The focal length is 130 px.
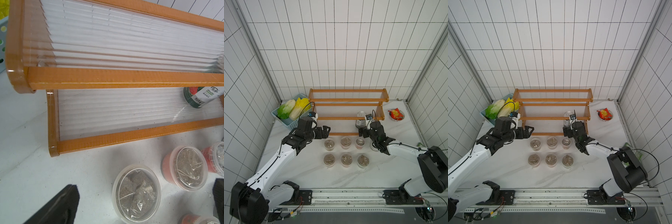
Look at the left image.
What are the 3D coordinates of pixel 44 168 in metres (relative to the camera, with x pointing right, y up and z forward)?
(-0.111, -0.090, 0.253)

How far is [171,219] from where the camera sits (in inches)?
10.16

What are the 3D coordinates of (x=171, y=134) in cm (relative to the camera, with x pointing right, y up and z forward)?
(15.0, -5.3, 31.6)

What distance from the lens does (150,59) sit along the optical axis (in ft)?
0.618

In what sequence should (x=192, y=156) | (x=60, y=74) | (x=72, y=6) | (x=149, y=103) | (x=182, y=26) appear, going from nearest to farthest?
(x=60, y=74), (x=72, y=6), (x=182, y=26), (x=192, y=156), (x=149, y=103)

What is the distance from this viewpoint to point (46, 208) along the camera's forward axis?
76mm

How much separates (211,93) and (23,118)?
0.380 m

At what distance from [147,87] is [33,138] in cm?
22.0

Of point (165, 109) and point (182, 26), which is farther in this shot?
point (165, 109)

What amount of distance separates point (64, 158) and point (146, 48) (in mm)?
223

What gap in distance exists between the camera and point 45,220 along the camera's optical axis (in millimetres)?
69

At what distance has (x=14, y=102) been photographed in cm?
27.9

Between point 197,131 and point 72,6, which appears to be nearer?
point 72,6

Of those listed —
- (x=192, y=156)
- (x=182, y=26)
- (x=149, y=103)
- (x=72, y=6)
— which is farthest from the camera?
(x=149, y=103)

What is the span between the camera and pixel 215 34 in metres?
0.228

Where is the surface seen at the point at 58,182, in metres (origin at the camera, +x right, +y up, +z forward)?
(-0.087, -0.113, 0.249)

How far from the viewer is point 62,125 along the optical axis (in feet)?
0.909

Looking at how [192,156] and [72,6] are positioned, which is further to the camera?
[192,156]

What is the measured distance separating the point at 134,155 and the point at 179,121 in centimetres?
14.8

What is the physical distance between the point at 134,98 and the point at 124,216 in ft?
0.727

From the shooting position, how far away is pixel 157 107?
0.331 m

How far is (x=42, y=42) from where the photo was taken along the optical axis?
0.154m

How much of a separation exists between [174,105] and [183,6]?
0.363 metres
